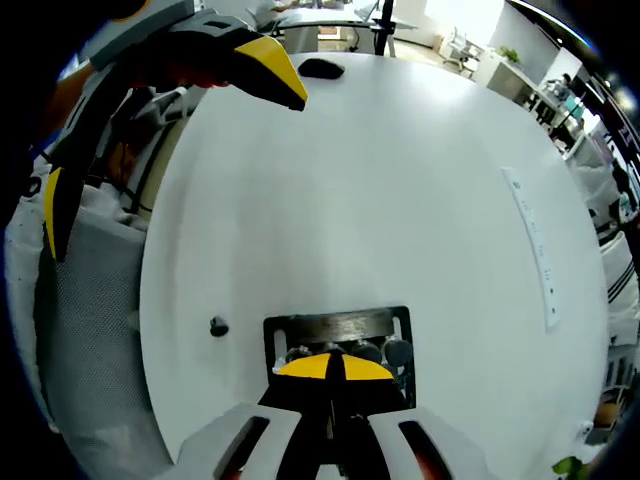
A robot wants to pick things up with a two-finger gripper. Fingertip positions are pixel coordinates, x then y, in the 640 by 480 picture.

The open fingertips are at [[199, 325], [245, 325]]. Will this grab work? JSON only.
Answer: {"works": true}

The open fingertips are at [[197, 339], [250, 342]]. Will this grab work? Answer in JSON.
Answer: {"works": false, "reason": "slips"}

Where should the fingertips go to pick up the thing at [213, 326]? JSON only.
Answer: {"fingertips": [[200, 331], [244, 321]]}

